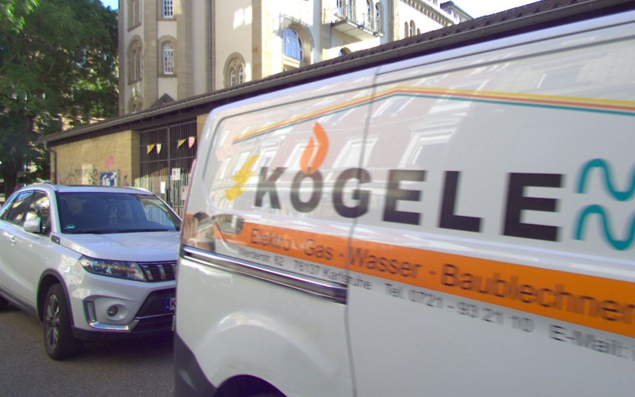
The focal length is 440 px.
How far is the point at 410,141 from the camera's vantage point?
142 centimetres

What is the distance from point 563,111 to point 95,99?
3097 centimetres

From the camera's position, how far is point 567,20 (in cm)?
118

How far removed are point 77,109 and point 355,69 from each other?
34.5 m

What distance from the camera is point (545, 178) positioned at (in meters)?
1.11

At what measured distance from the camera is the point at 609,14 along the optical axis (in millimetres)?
987

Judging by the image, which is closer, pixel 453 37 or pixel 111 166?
pixel 453 37

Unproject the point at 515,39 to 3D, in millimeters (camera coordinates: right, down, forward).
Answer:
(581, -453, 1257)

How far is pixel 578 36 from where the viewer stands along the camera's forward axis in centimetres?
101

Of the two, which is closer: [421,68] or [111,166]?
[421,68]

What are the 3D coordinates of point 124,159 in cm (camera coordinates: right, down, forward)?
(-577, -113, 1324)

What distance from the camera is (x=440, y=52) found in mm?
1439

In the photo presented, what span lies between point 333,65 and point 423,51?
0.34 meters

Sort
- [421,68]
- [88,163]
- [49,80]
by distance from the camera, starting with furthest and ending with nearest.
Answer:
1. [49,80]
2. [88,163]
3. [421,68]

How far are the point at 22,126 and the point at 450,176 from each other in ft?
86.0

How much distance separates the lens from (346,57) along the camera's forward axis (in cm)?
153

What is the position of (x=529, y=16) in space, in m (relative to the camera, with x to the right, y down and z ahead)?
(0.56, -0.47, 1.13)

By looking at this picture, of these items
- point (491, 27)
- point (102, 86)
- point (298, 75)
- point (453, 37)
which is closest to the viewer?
point (491, 27)

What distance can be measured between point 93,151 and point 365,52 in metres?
15.4

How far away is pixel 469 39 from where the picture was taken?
138cm

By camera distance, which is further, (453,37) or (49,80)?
(49,80)

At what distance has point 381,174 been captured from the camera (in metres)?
1.47

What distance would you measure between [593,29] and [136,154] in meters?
13.5
